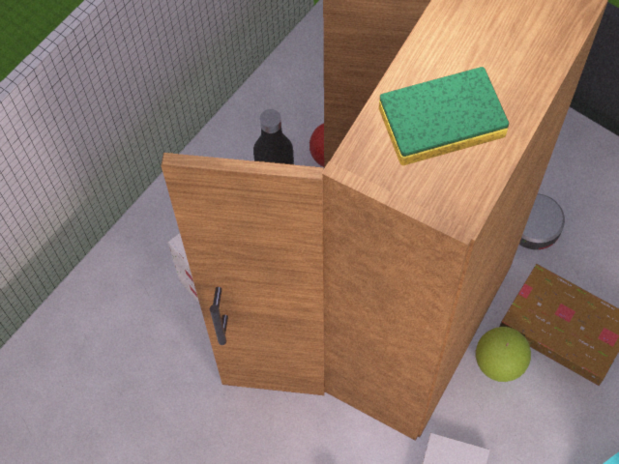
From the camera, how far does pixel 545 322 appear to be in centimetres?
168.6

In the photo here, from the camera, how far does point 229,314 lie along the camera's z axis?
1409 millimetres

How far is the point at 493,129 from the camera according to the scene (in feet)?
3.44

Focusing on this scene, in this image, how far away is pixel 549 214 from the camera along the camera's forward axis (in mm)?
1758

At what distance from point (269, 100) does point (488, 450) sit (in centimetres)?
68.3

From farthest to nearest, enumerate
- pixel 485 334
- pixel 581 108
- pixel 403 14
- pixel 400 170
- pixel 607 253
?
1. pixel 581 108
2. pixel 607 253
3. pixel 485 334
4. pixel 403 14
5. pixel 400 170

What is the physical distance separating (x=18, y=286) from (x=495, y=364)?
2.527 ft

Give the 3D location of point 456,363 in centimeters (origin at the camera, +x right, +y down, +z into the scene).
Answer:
(21.0, 18.9, 162.3)

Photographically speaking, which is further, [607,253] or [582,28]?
[607,253]

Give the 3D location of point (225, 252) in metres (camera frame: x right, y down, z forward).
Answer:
(-0.091, 0.023, 1.236)

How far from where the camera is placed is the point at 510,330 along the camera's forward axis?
1.65 meters

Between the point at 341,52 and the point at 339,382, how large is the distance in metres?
0.48

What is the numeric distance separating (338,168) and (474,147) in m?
0.13

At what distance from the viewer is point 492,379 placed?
1653mm

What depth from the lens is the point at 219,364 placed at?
1.60 m

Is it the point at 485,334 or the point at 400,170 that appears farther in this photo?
the point at 485,334

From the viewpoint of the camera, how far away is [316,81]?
1909 mm

